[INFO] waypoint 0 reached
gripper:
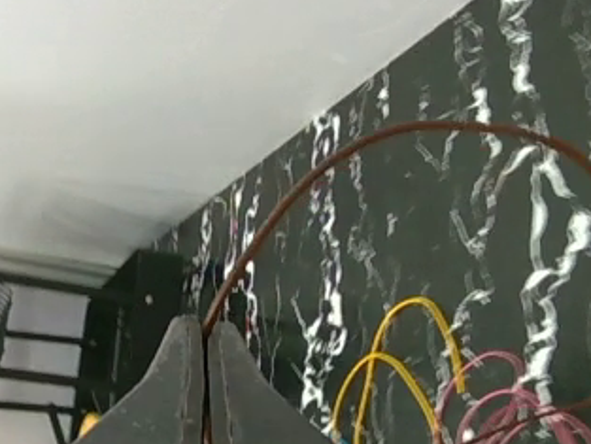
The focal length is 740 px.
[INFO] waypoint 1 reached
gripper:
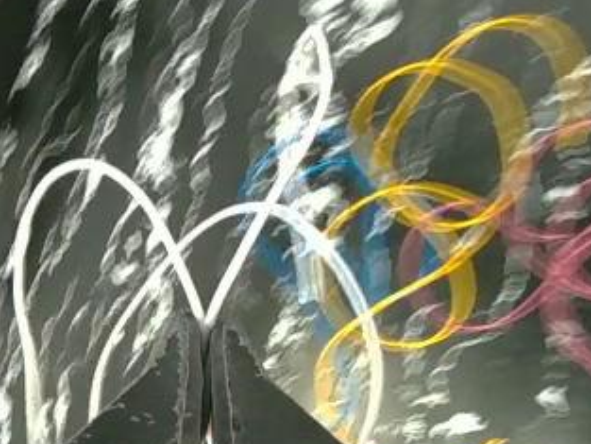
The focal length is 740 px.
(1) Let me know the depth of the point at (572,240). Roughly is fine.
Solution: I'd estimate 40 cm.
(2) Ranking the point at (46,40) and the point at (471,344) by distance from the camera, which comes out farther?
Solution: Looks like the point at (46,40).
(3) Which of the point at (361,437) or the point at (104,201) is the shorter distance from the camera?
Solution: The point at (361,437) is nearer.
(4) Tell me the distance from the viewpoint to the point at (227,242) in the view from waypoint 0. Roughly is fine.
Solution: That's 77 cm.
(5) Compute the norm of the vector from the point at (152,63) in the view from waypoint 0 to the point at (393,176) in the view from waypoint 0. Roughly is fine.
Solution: Just about 21 cm.
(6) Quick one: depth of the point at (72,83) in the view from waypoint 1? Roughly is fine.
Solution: That's 56 cm.
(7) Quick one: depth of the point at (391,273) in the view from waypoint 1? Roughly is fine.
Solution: Estimated at 43 cm.
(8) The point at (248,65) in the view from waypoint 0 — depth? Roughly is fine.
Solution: That's 58 cm.
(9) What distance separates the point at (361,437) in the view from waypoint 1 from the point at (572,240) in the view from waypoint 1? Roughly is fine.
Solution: Approximately 16 cm.
